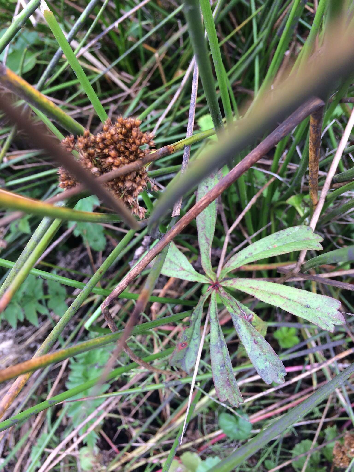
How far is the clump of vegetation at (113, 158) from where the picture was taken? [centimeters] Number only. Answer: 9.0
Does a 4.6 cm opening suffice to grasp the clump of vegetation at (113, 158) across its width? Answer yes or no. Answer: yes
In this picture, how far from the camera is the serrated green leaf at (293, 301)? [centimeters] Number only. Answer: 11.0
